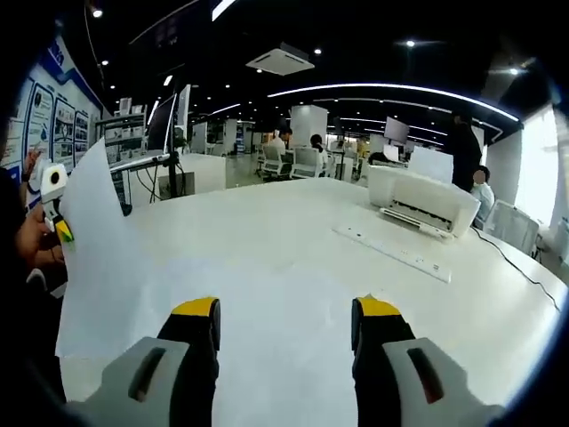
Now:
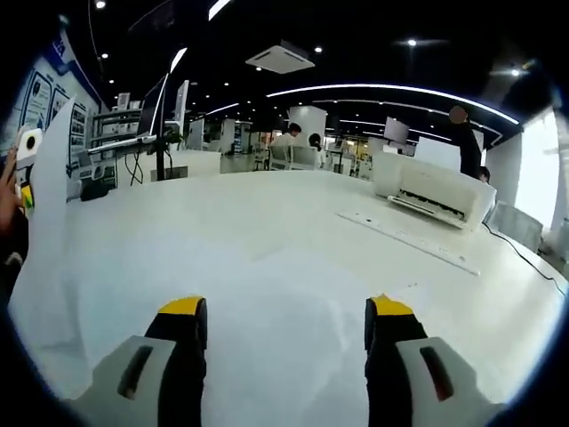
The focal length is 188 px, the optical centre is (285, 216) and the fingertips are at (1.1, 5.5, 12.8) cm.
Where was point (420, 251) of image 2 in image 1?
[398, 262]
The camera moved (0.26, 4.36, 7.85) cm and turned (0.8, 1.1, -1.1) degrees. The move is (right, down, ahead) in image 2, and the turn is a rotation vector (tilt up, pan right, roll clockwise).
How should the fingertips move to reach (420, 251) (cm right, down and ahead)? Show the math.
Same point in image 1: (398, 262)
Lens distortion: too large to triangulate
Estimated depth: about 23.1 cm
Right of the camera: about 20.8 cm
Down from the camera: about 5.4 cm
Offset = (right, down, depth) - fingertips = (20.8, 5.4, 23.1) - (1.1, 5.5, 12.8) = (19.7, -0.1, 10.3) cm
Is that point where the fingertips would close? no
